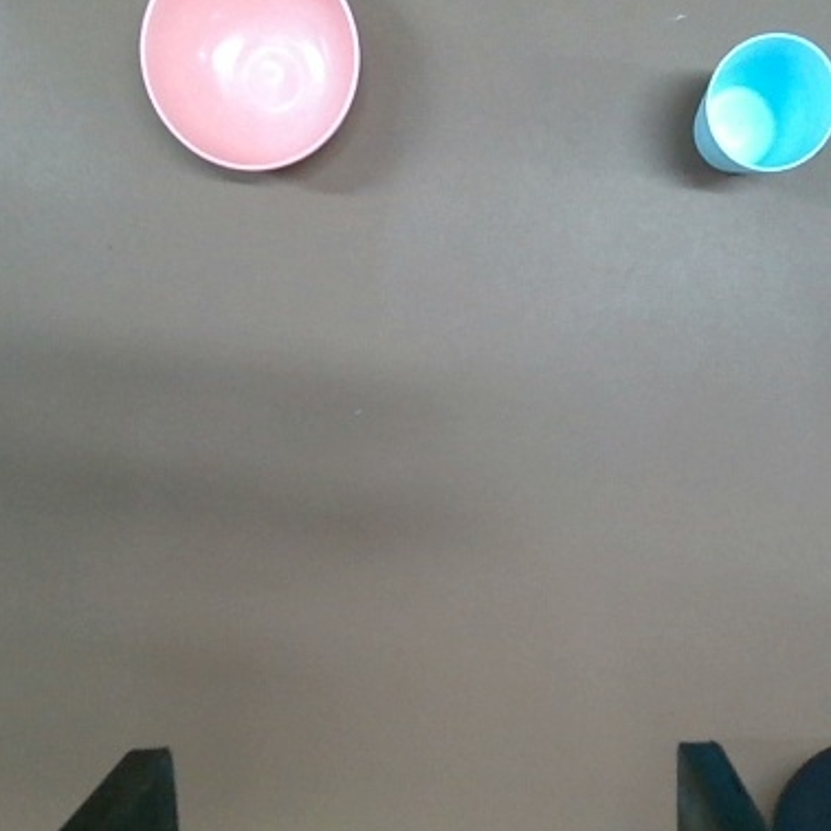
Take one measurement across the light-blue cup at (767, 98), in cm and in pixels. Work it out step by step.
Real size: about 8.1 cm
Edge pixels: (767, 34), (767, 172)
Size in the image = 172 - 34 = 138 px
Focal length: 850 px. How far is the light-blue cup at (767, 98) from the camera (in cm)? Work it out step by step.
Distance = focal length * real size / size in the image = 850 * 8.1 / 138 = 49.9 cm
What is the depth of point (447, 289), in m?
0.58
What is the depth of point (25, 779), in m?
0.66
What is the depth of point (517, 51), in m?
0.55
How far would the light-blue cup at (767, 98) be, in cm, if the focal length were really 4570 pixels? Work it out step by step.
Distance = focal length * real size / size in the image = 4570 * 8.1 / 138 = 268.2 cm
